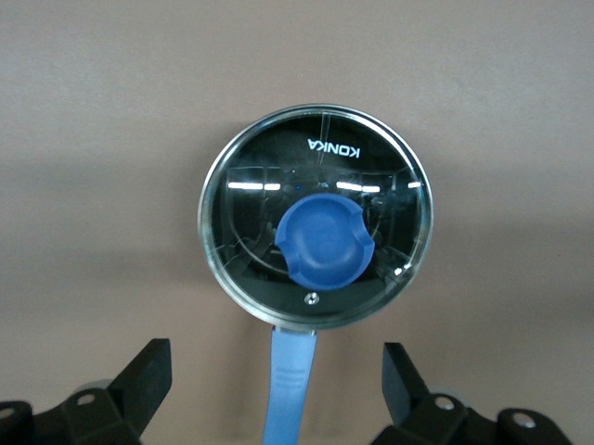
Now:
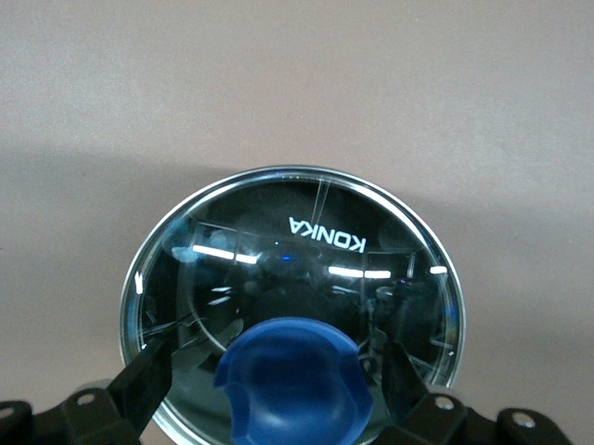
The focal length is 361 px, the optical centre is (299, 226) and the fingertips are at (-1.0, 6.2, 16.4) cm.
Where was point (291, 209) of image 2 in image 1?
[305, 139]
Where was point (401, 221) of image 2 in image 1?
[384, 138]
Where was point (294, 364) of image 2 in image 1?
[323, 225]
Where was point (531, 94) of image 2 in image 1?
[475, 37]
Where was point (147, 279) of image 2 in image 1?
[210, 211]
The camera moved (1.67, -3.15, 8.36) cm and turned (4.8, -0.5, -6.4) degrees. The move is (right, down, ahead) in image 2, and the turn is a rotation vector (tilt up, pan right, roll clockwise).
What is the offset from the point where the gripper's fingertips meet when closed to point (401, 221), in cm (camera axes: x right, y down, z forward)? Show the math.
Match in image 1: (384, 138)
Lens distortion: small
Corrected for the turn = (384, 138) rotated by (-4.8, 0.5, 6.4) degrees = (393, 179)
Parallax in y = 179 − 221 = -42 px
Pixels from centre = 179 − 226 = -47 px
Depth = (focal length × move down − pixels from centre × move ahead) / parallax = (361 × (-3.15) − (-47) × 8.36) / (-42) = (-1137.15 − (-392.92)) / (-42) = -744.23 / (-42) = 17.7 cm
Right of the camera = (x − centre x) × depth / focal length = (401 − 299) × 17.7 / 361 = 5.0 cm
Down from the camera = (y − centre y) × depth / focal length = (221 − 226) × 17.7 / 361 = -0.2 cm
From the fingertips = (right, down, depth) − fingertips = (5.0, -0.2, 17.7) − (-1.0, 6.2, 16.4) = (6.0, -6.4, 1.3) cm
Between the fingers? no
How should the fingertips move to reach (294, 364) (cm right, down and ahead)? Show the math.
Match in image 1: (323, 225)
Lens distortion: small
Corrected for the turn = (323, 225) rotated by (-4.8, 0.5, 6.4) degrees = (325, 258)
Parallax in y = 258 − 364 = -106 px
Pixels from centre = 258 − 226 = 32 px
Depth = (focal length × move down − pixels from centre × move ahead) / parallax = (361 × (-3.15) − 32 × 8.36) / (-106) = (-1137.15 − 267.52) / (-106) = -1404.67 / (-106) = 13.3 cm
Right of the camera = (x − centre x) × depth / focal length = (294 − 299) × 13.3 / 361 = -0.2 cm
Down from the camera = (y − centre y) × depth / focal length = (364 − 226) × 13.3 / 361 = 5.1 cm
From the fingertips = (right, down, depth) − fingertips = (-0.2, 5.1, 13.3) − (-1.0, 6.2, 16.4) = (0.8, -1.1, -3.1) cm
Between the fingers? maybe
